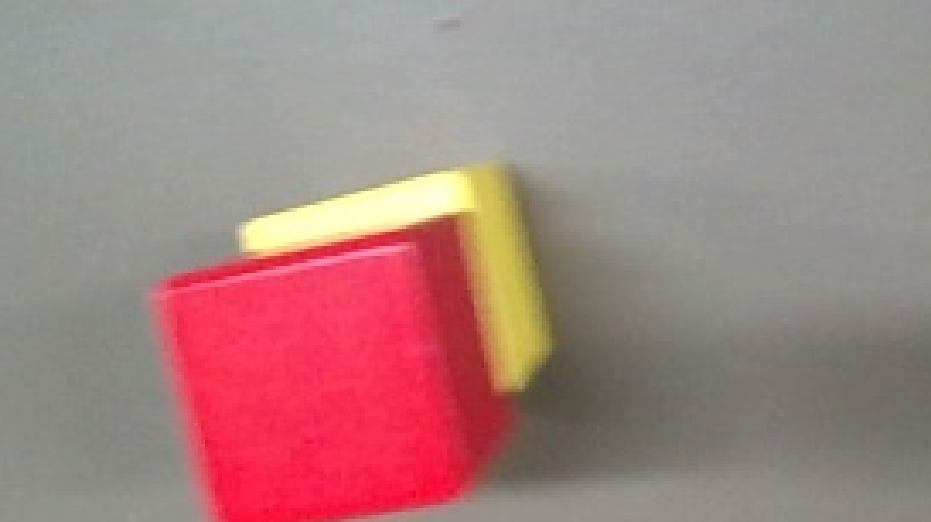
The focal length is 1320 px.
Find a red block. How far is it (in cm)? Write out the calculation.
Position in the image: (339, 397)
Opposite edges: (308, 251), (373, 512)
Apparent span = sqrt((373 - 308)^2 + (512 - 251)^2) = 269 px
Actual span: about 4.9 cm
Distance from the camera = focal length * actual span / apparent span = 1320 * 4.9 / 269 = 24.0 cm
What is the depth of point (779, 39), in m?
0.32
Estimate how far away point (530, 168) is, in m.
0.33
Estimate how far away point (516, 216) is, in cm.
33.2
